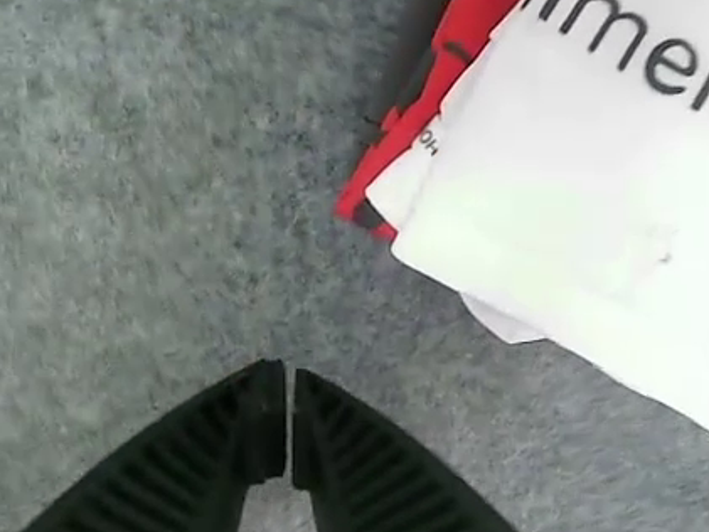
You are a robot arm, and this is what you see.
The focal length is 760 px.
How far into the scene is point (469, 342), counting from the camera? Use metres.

It's 0.252 m away.

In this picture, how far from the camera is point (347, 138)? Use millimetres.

Depth: 227 mm.

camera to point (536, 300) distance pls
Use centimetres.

About 18.5 cm.

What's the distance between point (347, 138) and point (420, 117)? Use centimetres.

I get 3.7 cm.

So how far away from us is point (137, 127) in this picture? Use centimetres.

Point (137, 127) sits about 22.2 cm away.

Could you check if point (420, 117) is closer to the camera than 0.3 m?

Yes

